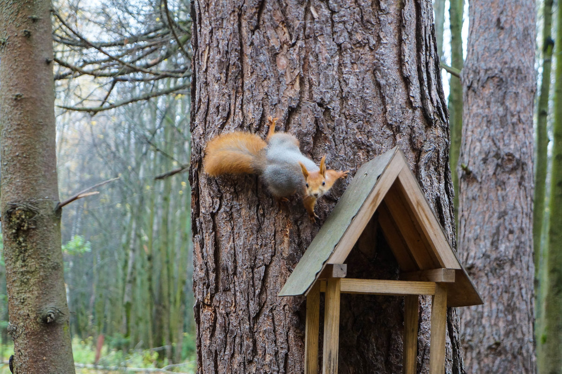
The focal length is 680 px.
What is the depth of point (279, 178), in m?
1.49
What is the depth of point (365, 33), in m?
1.58
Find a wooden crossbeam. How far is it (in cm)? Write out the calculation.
Location: (382, 287)
Edge pixels: (321, 286), (434, 287)
Size in the image = sqrt((434 - 321)**2 + (287 - 286)**2) = 113 px
Real size ~ 23.2 cm
Depth = focal length * real size / size in the image = 680 * 23.2 / 113 = 139.6 cm
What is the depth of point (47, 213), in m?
1.82
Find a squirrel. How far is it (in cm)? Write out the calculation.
Location: (271, 164)
Edge pixels: (207, 143), (332, 184)
Size in the image = sqrt((332 - 207)**2 + (184 - 143)**2) = 132 px
Real size ~ 29.5 cm
Depth = focal length * real size / size in the image = 680 * 29.5 / 132 = 152.0 cm
